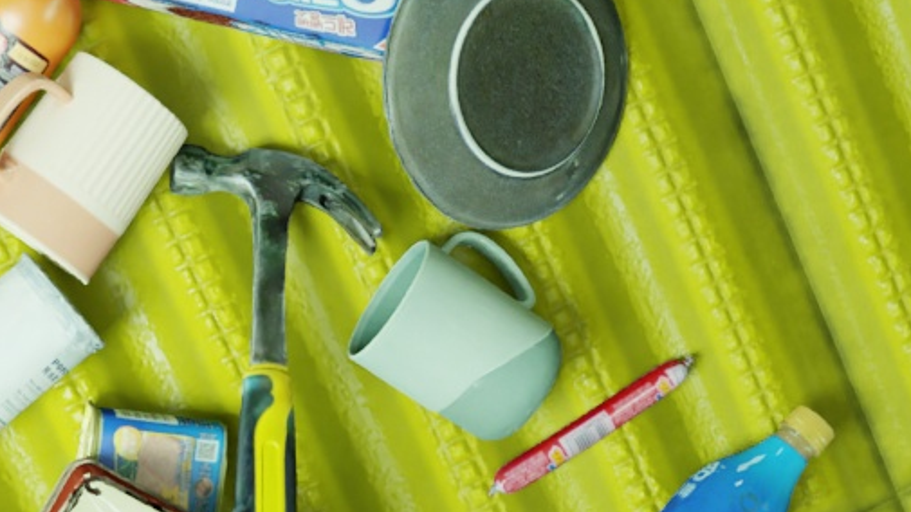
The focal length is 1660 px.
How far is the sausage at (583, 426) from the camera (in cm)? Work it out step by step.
Edges: (490, 493), (696, 359)
Real size ≈ 15.4 cm
Size in pixels = √((696 − 490)² + (493 − 359)²) = 246 px
Depth = focal length × real size / size in pixels = 1660 × 15.4 / 246 = 103.9 cm
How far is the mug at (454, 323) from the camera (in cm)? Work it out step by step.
Edges: (385, 276), (552, 385)
Real size ≈ 12.0 cm
Size in pixels = √((552 − 385)² + (385 − 276)²) = 199 px
Depth = focal length × real size / size in pixels = 1660 × 12.0 / 199 = 100.1 cm
